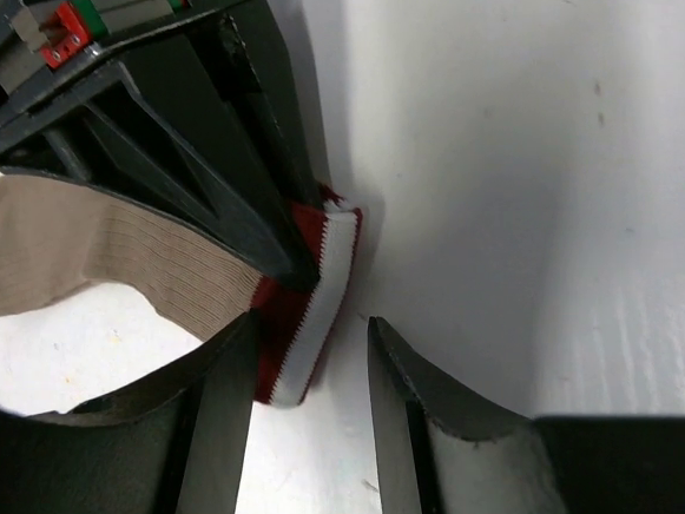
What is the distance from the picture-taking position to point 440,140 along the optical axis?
0.462 ft

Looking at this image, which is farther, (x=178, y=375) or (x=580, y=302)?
(x=580, y=302)

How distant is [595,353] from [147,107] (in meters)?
0.127

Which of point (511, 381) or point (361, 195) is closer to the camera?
point (511, 381)

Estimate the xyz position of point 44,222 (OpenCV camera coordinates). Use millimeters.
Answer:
(-171, -20, 259)

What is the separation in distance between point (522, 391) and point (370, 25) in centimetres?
12.3

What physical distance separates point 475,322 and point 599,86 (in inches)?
2.76

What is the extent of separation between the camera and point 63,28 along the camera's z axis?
97mm

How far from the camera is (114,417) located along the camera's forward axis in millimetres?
63

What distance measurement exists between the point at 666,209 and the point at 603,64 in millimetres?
40

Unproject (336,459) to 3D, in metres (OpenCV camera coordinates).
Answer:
(-0.002, 0.073, 0.164)

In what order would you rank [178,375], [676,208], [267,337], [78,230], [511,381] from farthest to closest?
[78,230] → [267,337] → [511,381] → [676,208] → [178,375]

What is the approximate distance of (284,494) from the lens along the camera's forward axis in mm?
178

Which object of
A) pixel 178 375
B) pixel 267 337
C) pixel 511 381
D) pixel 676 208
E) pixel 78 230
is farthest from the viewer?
pixel 78 230

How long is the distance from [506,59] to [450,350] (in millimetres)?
85

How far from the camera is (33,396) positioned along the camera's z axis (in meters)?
0.285

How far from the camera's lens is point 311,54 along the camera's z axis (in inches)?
6.44

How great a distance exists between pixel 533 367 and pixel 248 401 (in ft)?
0.263

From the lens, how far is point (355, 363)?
159 mm

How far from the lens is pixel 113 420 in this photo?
0.198 feet

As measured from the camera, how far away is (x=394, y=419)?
0.282 ft

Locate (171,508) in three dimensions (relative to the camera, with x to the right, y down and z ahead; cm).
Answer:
(-2.6, 3.8, 6.8)

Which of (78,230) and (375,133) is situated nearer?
(375,133)
